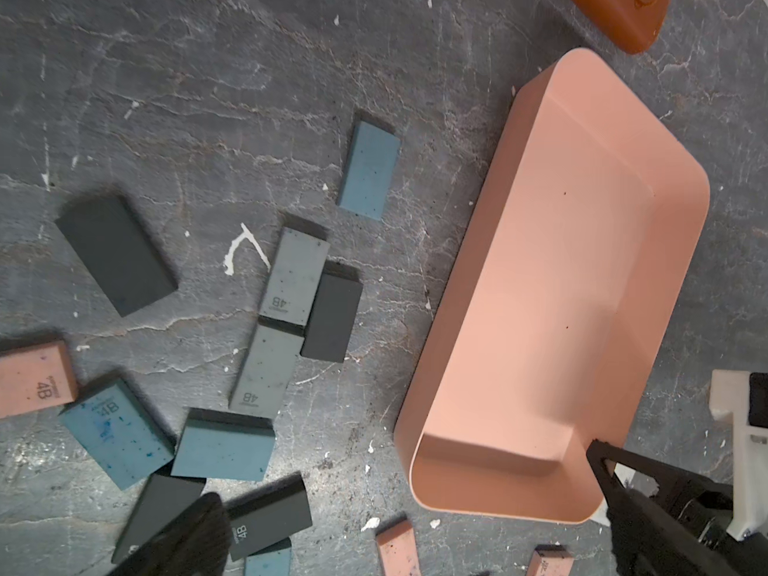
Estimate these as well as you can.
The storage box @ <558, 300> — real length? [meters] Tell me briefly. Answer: The true length of the storage box @ <558, 300>, not its pixel size, is 0.275 meters.
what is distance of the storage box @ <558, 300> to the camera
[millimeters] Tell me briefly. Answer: The estimated depth of the storage box @ <558, 300> from the camera is 299 millimeters.
